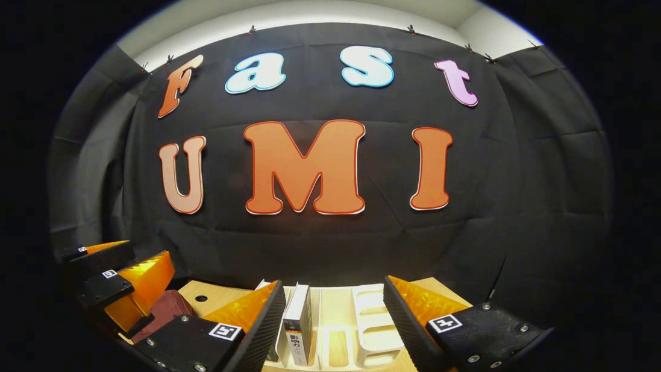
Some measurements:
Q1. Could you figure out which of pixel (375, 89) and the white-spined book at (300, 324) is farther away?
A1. Pixel (375, 89).

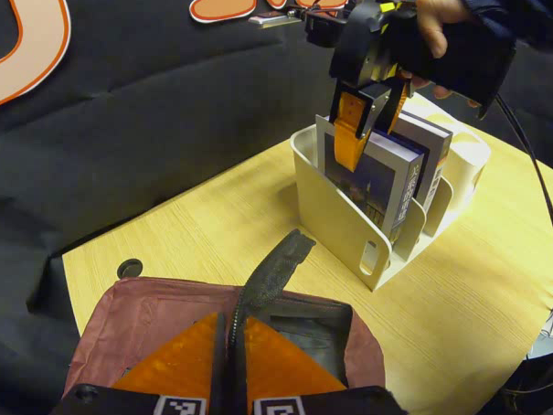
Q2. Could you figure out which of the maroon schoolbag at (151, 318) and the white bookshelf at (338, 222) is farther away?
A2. The white bookshelf.

